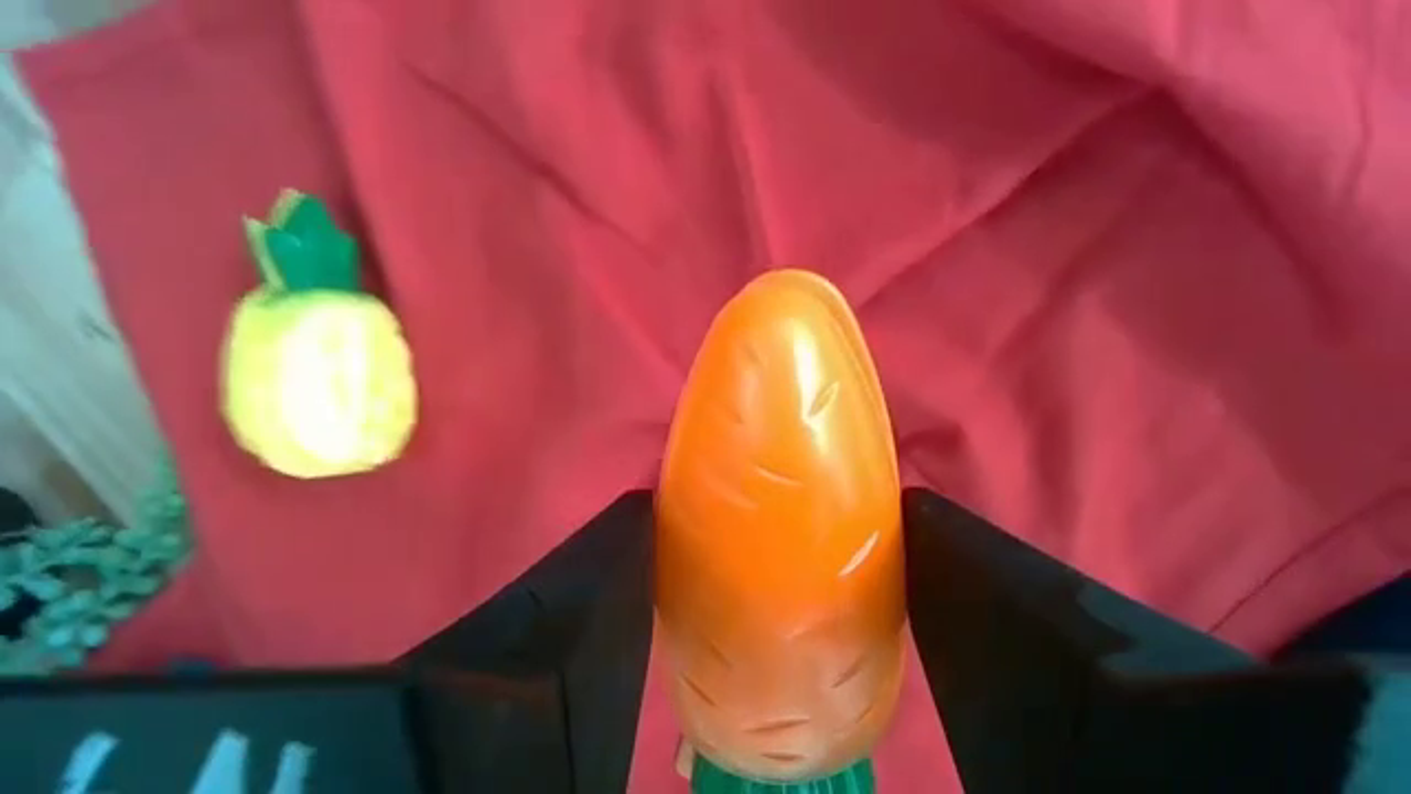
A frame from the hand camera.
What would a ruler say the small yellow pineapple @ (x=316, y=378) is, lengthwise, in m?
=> 0.078 m
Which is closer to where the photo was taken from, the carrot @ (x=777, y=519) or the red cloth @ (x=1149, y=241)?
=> the carrot
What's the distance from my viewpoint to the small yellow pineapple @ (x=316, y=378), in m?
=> 0.183 m
